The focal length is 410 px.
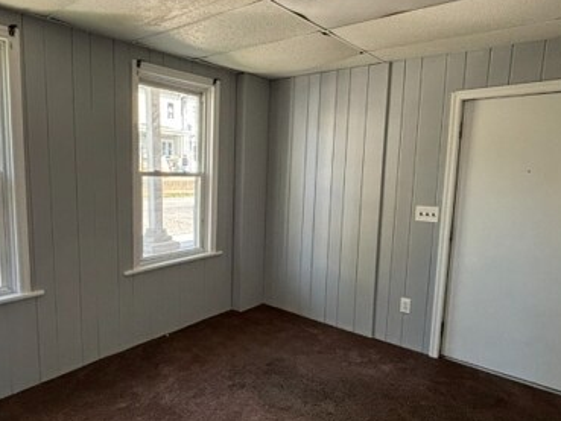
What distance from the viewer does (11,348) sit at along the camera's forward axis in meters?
2.29

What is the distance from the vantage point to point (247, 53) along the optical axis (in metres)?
3.04

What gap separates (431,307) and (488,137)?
1.30 meters

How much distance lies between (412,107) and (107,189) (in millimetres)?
2348

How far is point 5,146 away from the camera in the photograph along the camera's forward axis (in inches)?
86.9

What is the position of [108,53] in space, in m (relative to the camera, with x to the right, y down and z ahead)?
(-1.18, -1.06, 2.68)

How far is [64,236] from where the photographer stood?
99.5 inches

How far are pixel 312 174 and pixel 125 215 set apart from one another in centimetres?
171

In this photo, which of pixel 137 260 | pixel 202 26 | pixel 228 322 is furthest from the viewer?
pixel 228 322

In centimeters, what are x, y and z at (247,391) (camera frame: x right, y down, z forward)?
(-23, 117, 257)

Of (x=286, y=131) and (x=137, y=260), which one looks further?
(x=286, y=131)

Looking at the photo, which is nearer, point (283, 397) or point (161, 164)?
point (283, 397)

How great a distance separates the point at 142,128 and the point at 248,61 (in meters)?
1.00

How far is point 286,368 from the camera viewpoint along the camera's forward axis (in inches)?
115

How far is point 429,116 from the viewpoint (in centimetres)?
317

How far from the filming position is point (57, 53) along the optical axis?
2395mm

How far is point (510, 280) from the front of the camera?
293 centimetres

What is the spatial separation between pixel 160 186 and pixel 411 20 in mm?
2070

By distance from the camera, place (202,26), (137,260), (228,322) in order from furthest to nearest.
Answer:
(228,322), (137,260), (202,26)

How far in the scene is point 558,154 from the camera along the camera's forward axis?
273 cm

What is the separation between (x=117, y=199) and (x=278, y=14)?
5.35ft

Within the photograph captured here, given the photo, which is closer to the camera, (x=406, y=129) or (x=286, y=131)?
(x=406, y=129)

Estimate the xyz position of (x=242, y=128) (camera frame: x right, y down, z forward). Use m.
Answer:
(-0.37, -0.75, 3.74)
